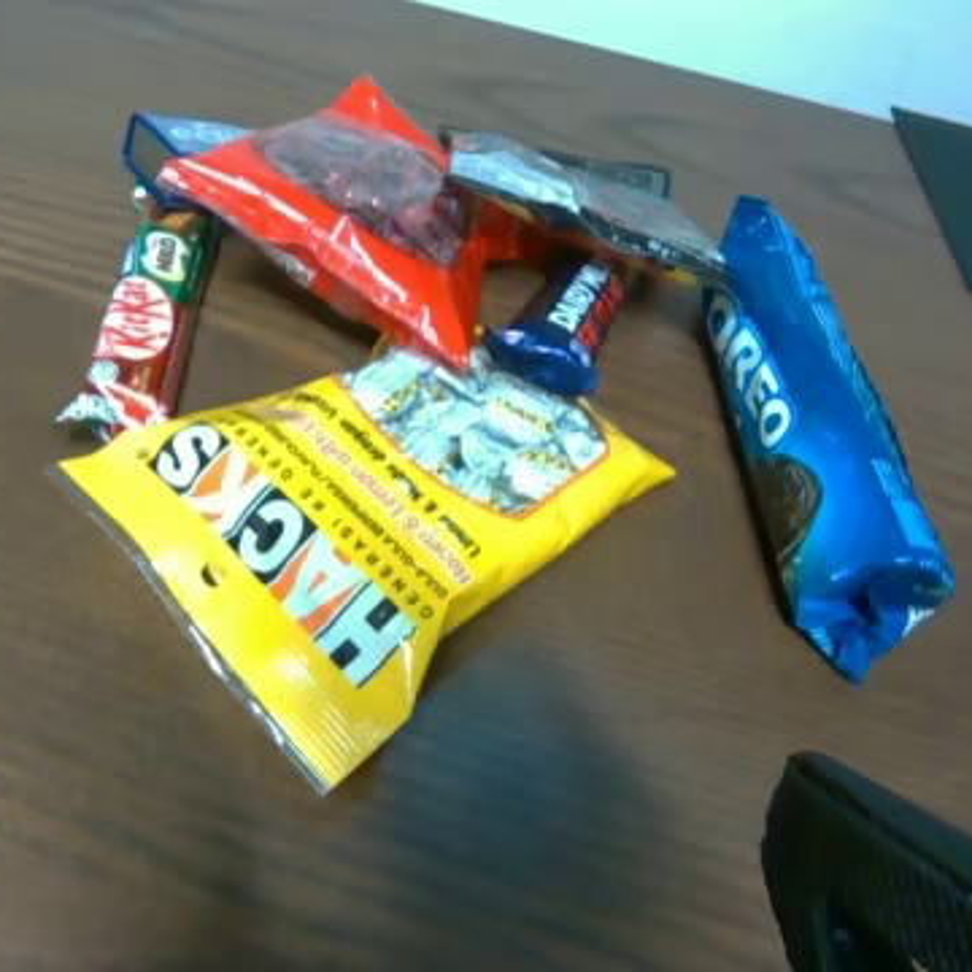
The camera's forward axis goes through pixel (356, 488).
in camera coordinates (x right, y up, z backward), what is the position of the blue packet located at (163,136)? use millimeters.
-71, 128, -317

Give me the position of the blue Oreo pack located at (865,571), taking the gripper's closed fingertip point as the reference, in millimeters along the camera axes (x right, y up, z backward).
144, 10, -151

